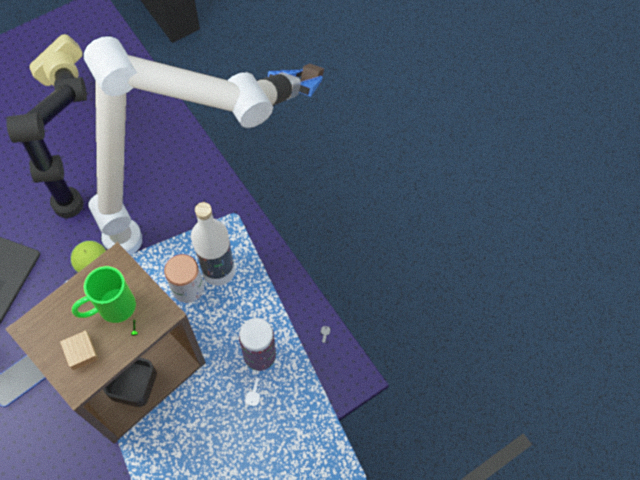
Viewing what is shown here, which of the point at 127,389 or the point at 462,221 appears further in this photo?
the point at 462,221

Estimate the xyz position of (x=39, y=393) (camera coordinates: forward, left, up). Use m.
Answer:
(1.622, 0.596, -0.326)

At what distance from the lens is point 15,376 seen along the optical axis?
1629 millimetres

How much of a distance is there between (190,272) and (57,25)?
88.0 centimetres

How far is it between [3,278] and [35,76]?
1.577ft

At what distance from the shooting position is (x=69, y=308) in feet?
4.52

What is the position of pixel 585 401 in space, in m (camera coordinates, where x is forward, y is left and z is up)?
(2.568, -0.893, -0.543)

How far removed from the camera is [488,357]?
8.618 ft

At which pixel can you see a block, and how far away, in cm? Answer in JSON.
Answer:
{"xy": [79, 350], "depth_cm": 131.9}

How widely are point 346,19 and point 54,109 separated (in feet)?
6.21

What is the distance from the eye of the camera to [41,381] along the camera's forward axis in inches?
64.18

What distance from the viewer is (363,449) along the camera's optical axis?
8.155ft

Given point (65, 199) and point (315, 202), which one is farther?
point (315, 202)

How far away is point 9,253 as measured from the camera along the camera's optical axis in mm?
1746

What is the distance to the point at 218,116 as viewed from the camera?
302.8 cm

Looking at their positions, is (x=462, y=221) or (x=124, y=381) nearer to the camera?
(x=124, y=381)

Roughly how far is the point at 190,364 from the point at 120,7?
83.79 inches

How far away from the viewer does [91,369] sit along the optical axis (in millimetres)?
1329

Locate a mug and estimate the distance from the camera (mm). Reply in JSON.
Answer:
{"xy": [106, 290], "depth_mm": 1378}
